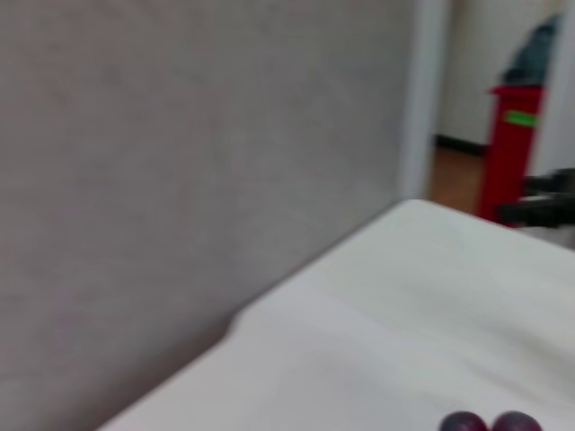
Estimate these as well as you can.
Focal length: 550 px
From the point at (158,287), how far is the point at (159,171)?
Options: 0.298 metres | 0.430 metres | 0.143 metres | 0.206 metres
0.143 metres
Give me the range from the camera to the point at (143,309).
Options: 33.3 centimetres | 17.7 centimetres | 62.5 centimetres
62.5 centimetres
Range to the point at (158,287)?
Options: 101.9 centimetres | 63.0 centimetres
63.0 centimetres
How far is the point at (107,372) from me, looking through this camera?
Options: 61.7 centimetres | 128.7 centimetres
61.7 centimetres
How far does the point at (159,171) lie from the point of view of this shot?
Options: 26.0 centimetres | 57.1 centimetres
57.1 centimetres
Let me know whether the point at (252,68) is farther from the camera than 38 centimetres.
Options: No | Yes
Yes
